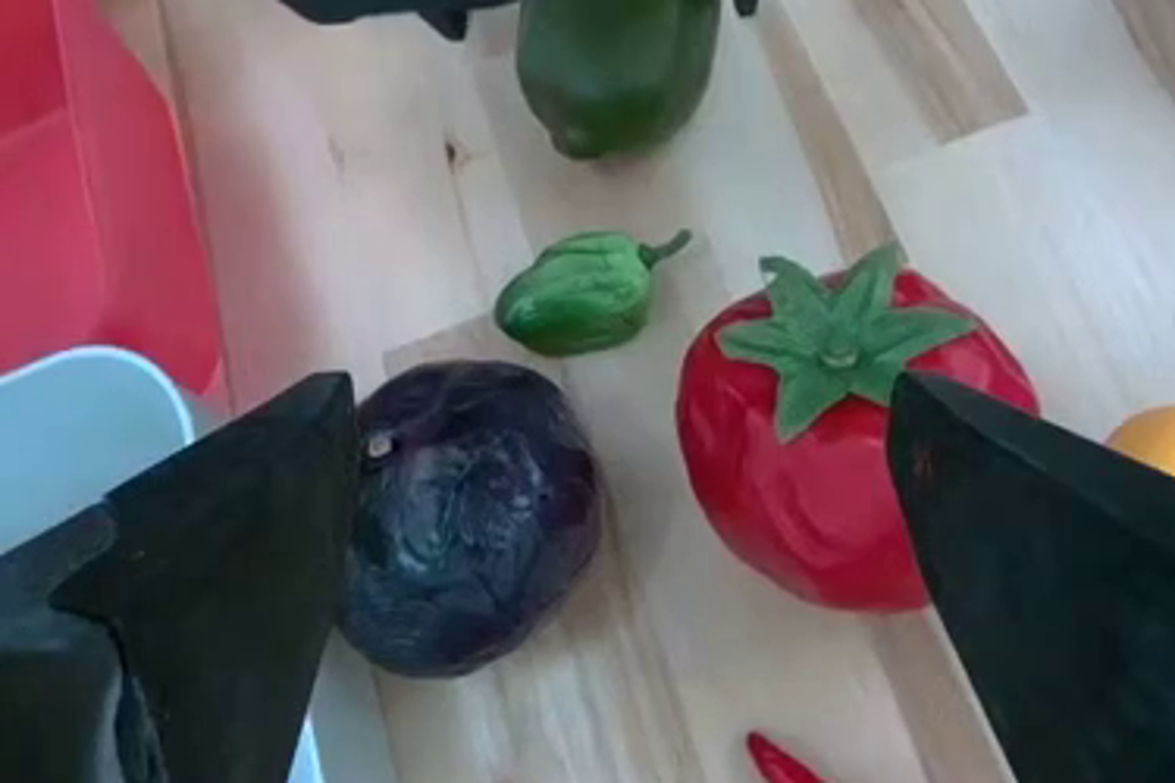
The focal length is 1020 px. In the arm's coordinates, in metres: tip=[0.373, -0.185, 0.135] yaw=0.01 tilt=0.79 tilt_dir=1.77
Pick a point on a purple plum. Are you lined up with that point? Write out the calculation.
Purple plum: pixel (471, 518)
Going straight down, the gripper lands at: (690, 576)
Error right in the picture: about -0.037 m
Error up in the picture: about 0.005 m
Picture right, in the arm's axes = (cos(yaw), sin(yaw)) = (cos(0.01), sin(0.01)) = (1.000, 0.010)
Picture up, in the arm's axes = (-sin(yaw), cos(yaw)) = (-0.010, 1.000)
Move = error right * picture right + error up * picture up = -0.037 * (1.000, 0.010) + 0.005 * (-0.010, 1.000) = (-0.037, 0.005) m
New position = tip + move = (0.373, -0.185) + (-0.037, 0.005) = (0.336, -0.180) m
Distance to move = sqrt((-0.037)^2 + 0.005^2) = 0.037 m
Lined up (within 0.02 m)? 0.037 >= 0.02, so no
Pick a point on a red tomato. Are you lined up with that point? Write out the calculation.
Red tomato: pixel (850, 427)
Going straight down, the gripper lands at: (690, 576)
Error right in the picture: about 0.032 m
Error up in the picture: about 0.017 m
Picture right, in the arm's axes = (cos(yaw), sin(yaw)) = (cos(0.01), sin(0.01)) = (1.000, 0.010)
Picture up, in the arm's axes = (-sin(yaw), cos(yaw)) = (-0.010, 1.000)
Move = error right * picture right + error up * picture up = 0.032 * (1.000, 0.010) + 0.017 * (-0.010, 1.000) = (0.032, 0.017) m
New position = tip + move = (0.373, -0.185) + (0.032, 0.017) = (0.405, -0.168) m
Distance to move = sqrt(0.032^2 + 0.017^2) = 0.036 m
Lined up (within 0.02 m)? 0.036 >= 0.02, so no
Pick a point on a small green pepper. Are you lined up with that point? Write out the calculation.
Small green pepper: pixel (584, 289)
Going straight down, the gripper lands at: (690, 576)
Error right in the picture: about -0.019 m
Error up in the picture: about 0.063 m
Picture right, in the arm's axes = (cos(yaw), sin(yaw)) = (cos(0.01), sin(0.01)) = (1.000, 0.010)
Picture up, in the arm's axes = (-sin(yaw), cos(yaw)) = (-0.010, 1.000)
Move = error right * picture right + error up * picture up = -0.019 * (1.000, 0.010) + 0.063 * (-0.010, 1.000) = (-0.020, 0.063) m
New position = tip + move = (0.373, -0.185) + (-0.020, 0.063) = (0.353, -0.122) m
Distance to move = sqrt((-0.020)^2 + 0.063^2) = 0.066 m
Lined up (within 0.02 m)? 0.066 >= 0.02, so no
